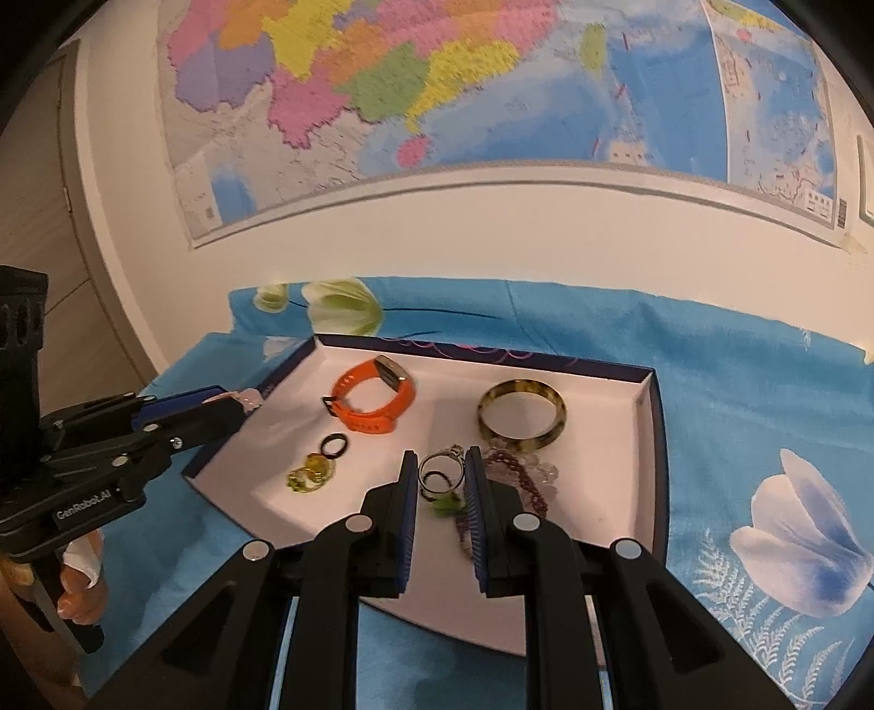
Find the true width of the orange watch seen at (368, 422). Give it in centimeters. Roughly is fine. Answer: Somewhere near 6 cm.
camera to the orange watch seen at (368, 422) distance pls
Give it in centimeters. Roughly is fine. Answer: Roughly 23 cm.
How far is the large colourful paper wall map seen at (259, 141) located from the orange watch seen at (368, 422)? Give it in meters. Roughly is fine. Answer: About 0.38 m apart.
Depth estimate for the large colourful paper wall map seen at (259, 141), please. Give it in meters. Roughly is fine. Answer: Close to 0.30 m.
